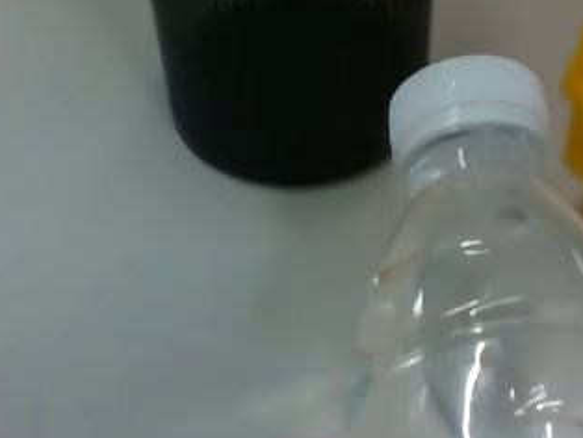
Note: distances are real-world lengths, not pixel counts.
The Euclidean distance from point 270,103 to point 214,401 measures 80 mm.
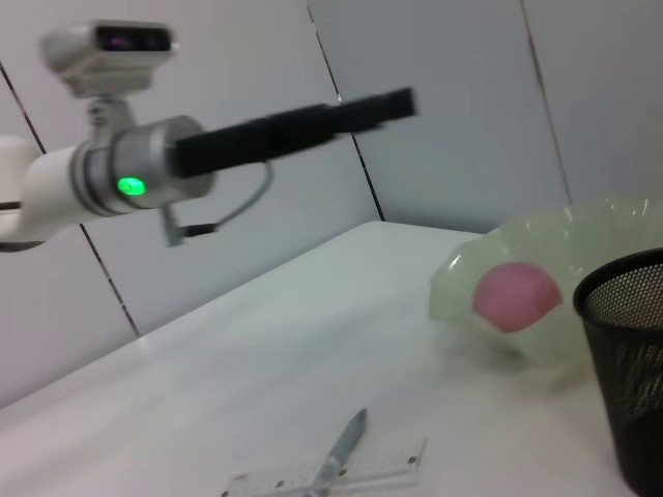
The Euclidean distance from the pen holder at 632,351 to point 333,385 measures 298 mm.
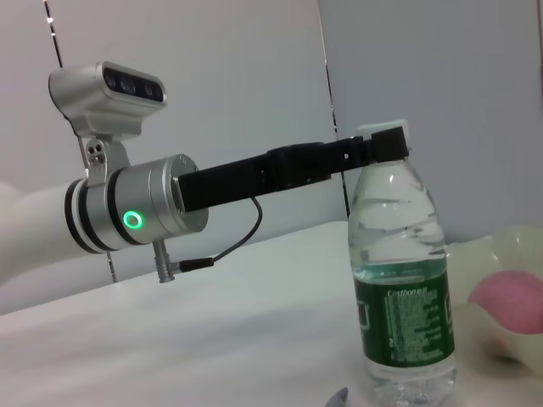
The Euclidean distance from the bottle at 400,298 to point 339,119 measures 565 mm.
